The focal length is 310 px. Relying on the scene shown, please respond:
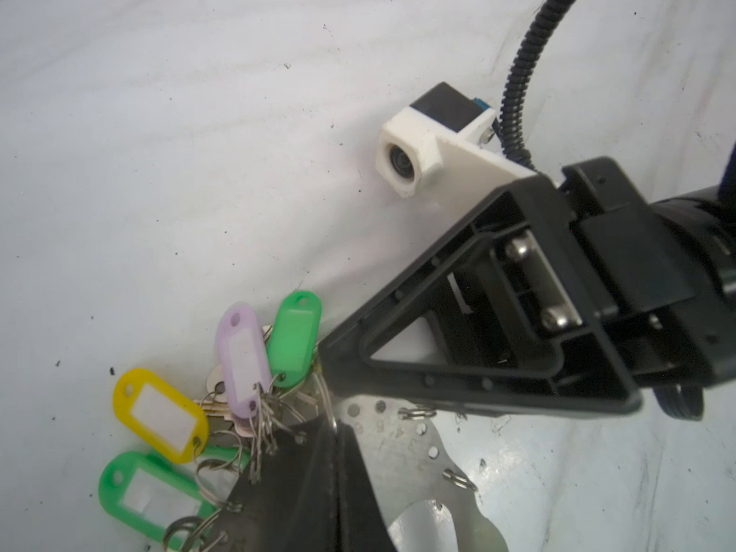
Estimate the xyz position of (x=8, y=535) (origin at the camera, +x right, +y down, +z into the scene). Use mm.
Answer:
(-136, 92, 105)

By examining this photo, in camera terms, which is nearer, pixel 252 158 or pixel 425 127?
pixel 425 127

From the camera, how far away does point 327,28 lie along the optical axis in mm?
226

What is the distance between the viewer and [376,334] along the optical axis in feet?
0.343

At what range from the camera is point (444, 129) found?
0.147 meters

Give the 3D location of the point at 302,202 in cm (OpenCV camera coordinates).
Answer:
(-3.9, -4.1, 17.9)

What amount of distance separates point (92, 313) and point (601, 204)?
20.2 centimetres

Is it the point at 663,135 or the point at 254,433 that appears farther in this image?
the point at 663,135

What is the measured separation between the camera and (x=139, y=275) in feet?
0.467

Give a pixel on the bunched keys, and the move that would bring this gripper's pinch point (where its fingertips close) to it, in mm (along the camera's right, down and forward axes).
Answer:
(241, 364), offset (-45, -13, 36)

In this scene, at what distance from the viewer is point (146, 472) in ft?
0.400

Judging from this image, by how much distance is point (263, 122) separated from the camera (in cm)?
18.7

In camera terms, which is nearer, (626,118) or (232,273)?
(232,273)

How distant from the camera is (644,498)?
0.190 metres

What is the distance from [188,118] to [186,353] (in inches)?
5.08

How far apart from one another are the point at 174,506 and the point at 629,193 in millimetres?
194

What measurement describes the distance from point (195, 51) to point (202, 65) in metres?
0.012

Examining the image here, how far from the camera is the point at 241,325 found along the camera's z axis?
0.450 feet
